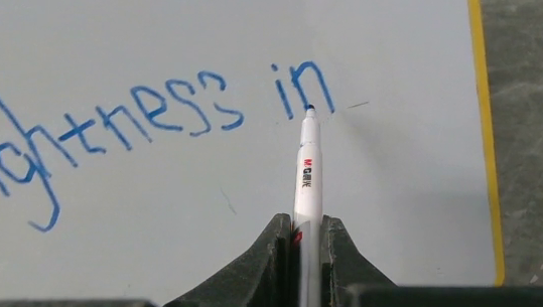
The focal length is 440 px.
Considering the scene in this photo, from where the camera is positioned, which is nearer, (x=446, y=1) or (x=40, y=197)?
(x=446, y=1)

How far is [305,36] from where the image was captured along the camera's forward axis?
0.218 metres

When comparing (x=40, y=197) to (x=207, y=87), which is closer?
(x=207, y=87)

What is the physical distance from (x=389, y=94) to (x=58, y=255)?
21.3cm

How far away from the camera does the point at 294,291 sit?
0.118m

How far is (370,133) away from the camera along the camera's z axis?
0.780 ft

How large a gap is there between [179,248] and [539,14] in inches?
15.80

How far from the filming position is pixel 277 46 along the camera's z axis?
8.67 inches

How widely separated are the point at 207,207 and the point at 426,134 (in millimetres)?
132

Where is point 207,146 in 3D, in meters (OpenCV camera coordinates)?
(-0.033, -0.004, 0.242)

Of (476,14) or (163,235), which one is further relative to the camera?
(163,235)

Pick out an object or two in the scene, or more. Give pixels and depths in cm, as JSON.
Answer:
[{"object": "marker", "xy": [307, 160], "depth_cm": 16.8}]

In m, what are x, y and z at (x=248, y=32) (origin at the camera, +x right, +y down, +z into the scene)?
(-0.010, -0.058, 0.218)

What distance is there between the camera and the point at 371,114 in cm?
23.3

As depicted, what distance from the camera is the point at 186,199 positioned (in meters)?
0.256

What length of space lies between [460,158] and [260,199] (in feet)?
0.391

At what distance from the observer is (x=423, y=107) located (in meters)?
0.231

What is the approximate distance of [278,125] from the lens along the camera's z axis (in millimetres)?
237
